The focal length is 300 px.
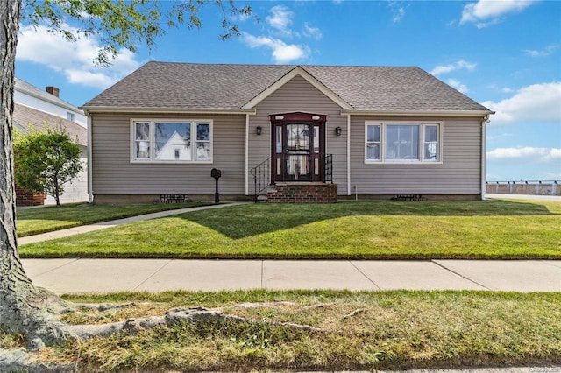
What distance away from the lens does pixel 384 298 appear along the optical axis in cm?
322

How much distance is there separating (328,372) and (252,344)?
601 millimetres

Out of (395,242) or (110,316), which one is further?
(395,242)

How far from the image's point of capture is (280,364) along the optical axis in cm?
214

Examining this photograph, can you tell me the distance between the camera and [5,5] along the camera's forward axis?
8.15 ft

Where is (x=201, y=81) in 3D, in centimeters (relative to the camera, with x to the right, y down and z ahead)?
(-358, -473, 1341)

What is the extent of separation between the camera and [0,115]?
2482mm

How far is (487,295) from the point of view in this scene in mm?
3359

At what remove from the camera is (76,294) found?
336 centimetres

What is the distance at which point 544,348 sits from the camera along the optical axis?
2.30 metres

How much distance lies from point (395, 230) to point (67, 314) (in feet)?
18.7

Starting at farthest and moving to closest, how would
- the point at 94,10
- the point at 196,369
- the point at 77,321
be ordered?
the point at 94,10, the point at 77,321, the point at 196,369

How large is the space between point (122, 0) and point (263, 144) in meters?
7.07

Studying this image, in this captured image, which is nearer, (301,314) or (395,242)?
(301,314)

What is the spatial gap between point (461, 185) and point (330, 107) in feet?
20.6

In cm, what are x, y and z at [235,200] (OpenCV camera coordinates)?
(-177, 53, 1166)

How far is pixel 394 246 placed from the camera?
5.49m

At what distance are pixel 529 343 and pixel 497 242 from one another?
158 inches

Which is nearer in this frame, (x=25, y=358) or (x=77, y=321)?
(x=25, y=358)

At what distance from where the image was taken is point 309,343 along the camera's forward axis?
2.30 m

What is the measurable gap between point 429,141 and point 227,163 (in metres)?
8.21

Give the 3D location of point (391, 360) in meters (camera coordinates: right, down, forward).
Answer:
(0.82, 1.28, 2.19)

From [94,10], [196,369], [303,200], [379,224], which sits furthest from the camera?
[303,200]
